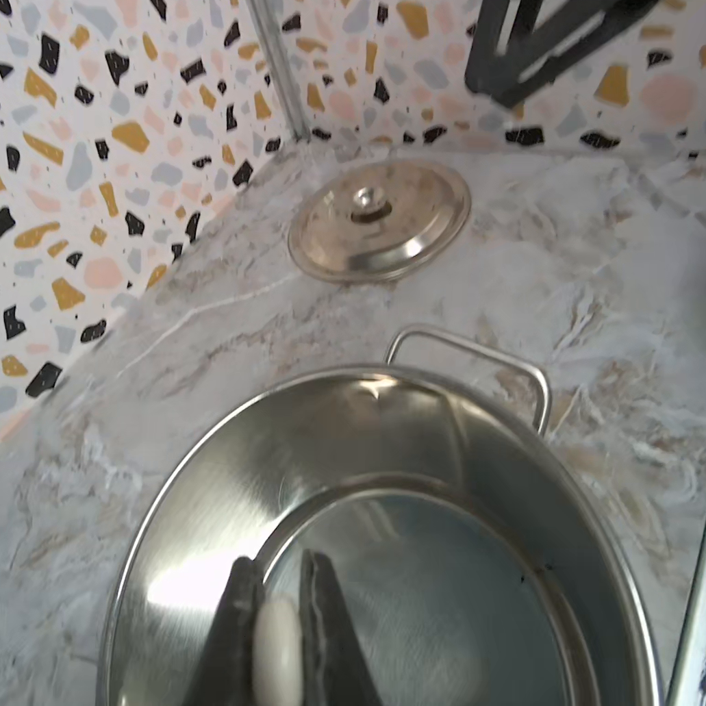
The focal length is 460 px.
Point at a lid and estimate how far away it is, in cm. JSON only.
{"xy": [378, 233], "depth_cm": 63.0}
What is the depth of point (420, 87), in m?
0.760
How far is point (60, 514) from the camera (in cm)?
52.3
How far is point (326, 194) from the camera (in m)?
0.740
